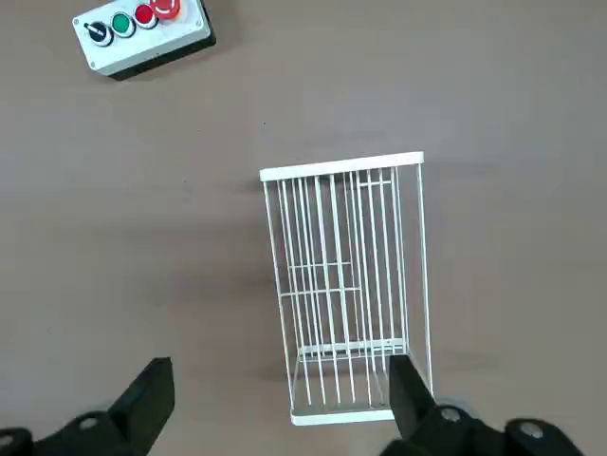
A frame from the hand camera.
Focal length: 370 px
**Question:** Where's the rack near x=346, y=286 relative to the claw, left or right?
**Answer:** right

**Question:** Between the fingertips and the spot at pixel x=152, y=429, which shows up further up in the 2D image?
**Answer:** the fingertips

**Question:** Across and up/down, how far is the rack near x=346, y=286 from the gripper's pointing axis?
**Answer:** right: 0.075 m; down: 0.088 m

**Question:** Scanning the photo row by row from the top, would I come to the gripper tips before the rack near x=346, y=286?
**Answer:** no

